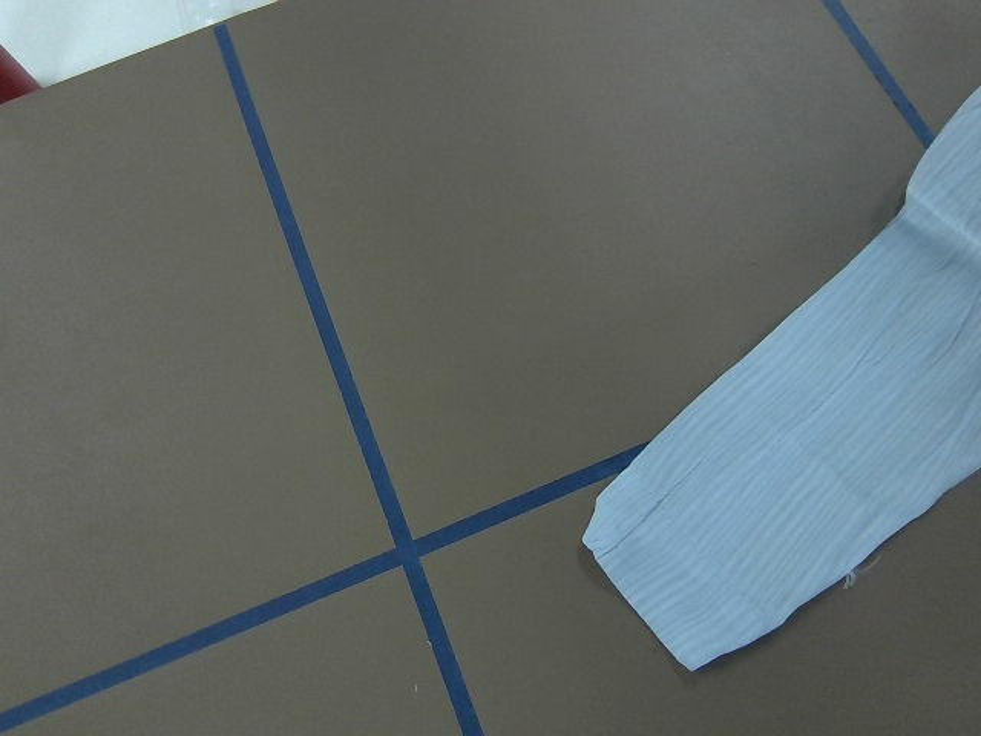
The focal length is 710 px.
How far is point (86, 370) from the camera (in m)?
0.438
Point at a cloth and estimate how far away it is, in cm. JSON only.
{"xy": [836, 433], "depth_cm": 40.2}
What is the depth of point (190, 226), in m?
0.463
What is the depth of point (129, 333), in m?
0.444
